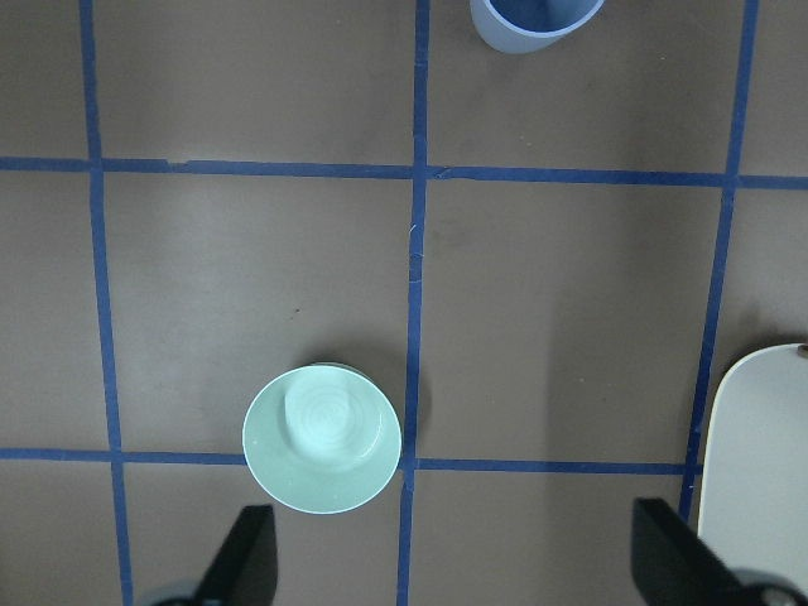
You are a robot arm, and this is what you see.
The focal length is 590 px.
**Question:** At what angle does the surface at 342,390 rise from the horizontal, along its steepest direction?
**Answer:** 7°

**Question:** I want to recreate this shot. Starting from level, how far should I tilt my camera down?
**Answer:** 78°

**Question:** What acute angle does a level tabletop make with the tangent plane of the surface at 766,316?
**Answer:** 0°

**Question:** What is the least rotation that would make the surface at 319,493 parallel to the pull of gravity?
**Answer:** 15°

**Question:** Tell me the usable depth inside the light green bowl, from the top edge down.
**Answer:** 4.3 centimetres

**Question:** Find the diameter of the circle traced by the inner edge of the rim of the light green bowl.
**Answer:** 10.8 centimetres

